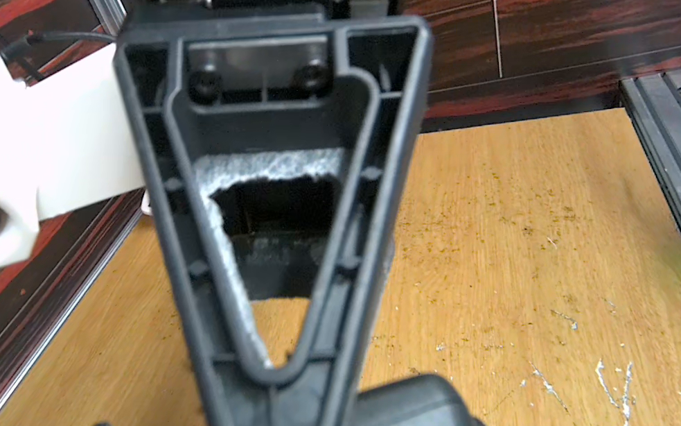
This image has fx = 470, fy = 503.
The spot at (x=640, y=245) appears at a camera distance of 47.8 centimeters.
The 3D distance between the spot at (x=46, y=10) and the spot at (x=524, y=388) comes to 73.7 centimeters.
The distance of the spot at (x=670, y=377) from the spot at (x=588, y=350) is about 5.1 centimeters.
